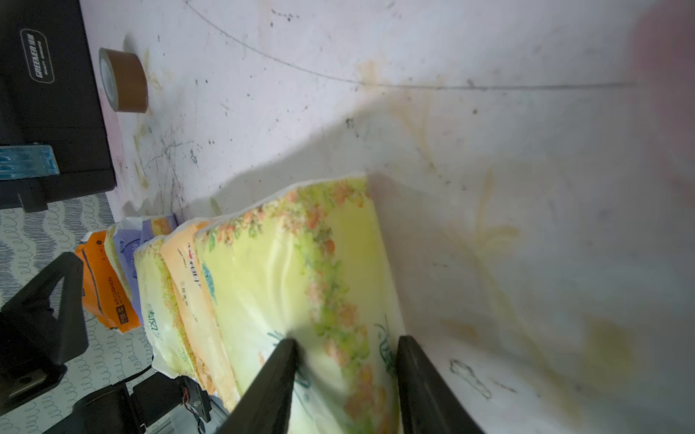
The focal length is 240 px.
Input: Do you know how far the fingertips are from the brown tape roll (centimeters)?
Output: 31.6 centimeters.
